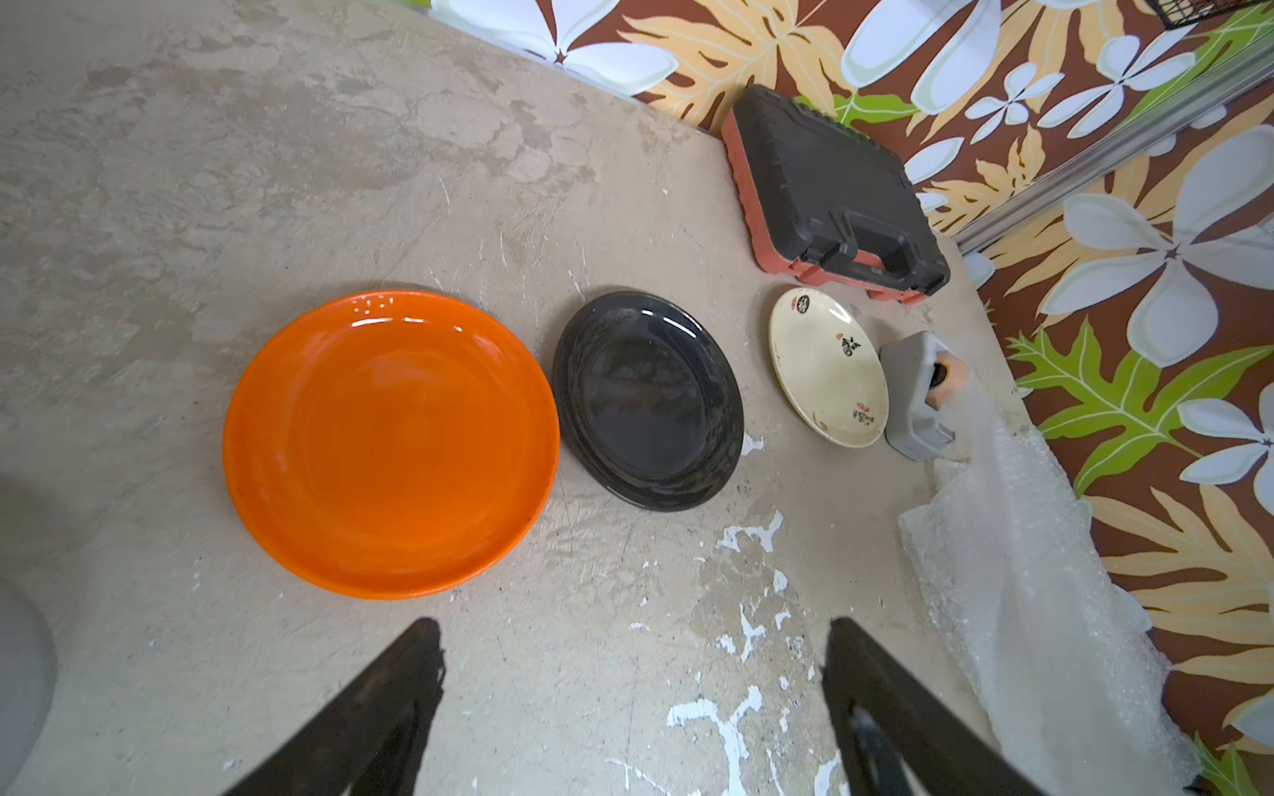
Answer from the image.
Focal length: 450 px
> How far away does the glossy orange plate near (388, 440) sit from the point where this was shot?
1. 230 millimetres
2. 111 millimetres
1.
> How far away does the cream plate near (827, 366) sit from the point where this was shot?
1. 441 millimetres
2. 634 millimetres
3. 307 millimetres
1.
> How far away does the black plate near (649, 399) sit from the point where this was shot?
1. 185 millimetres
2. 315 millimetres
2.
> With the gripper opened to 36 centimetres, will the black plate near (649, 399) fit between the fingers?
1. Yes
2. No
1.
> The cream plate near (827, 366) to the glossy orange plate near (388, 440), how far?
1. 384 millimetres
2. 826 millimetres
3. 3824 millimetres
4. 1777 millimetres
1.
